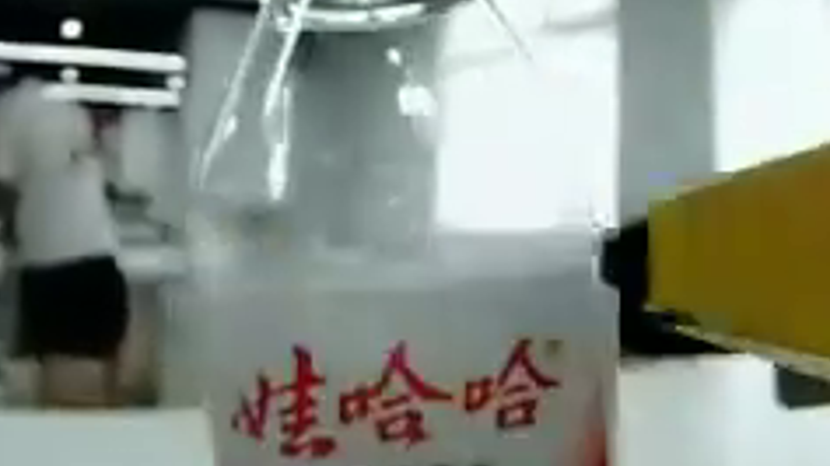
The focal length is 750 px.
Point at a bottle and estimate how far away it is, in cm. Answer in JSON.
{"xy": [407, 376], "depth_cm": 7.4}
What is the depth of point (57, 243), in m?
2.425
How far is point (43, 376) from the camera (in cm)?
244.7
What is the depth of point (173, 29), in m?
5.800
